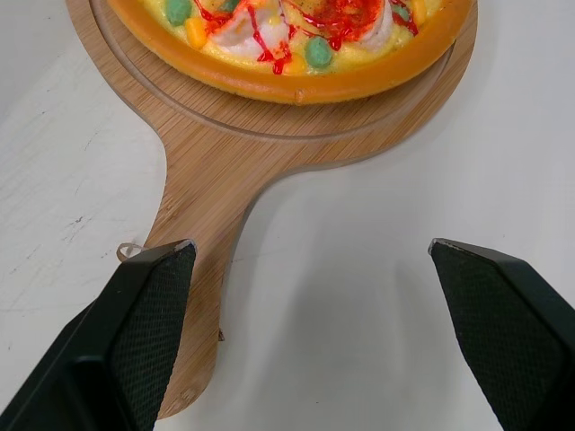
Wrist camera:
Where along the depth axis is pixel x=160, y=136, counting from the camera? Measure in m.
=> 0.141 meters
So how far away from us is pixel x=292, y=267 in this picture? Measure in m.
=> 0.137 meters
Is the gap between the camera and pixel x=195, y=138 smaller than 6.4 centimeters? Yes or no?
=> no
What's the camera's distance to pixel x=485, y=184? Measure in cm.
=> 15.6 centimeters
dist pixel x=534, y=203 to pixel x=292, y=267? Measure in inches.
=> 4.5 inches
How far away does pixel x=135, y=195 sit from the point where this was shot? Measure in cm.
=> 13.8 centimeters
